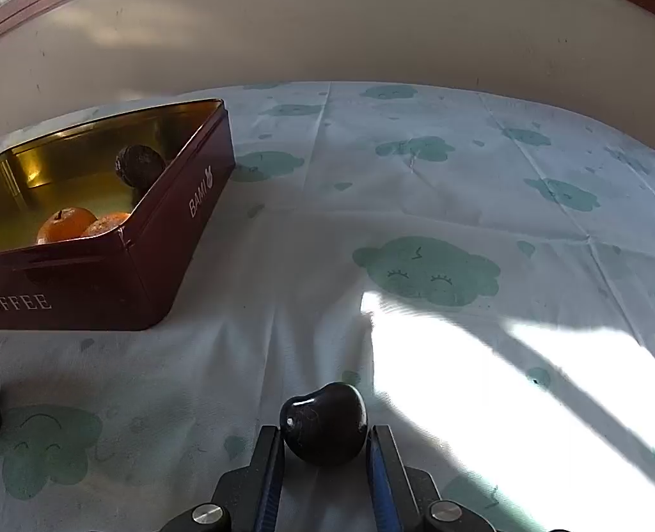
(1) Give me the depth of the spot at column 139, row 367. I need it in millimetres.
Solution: Approx. 146 millimetres
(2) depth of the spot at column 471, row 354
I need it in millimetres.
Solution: Approx. 150 millimetres
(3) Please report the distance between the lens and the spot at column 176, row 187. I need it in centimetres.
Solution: Approx. 17.7 centimetres
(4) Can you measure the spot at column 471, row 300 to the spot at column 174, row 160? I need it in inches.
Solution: Approx. 6.1 inches
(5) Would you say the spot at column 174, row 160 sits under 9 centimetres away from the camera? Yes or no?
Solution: No
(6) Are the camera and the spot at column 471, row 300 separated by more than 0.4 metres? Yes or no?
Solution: No
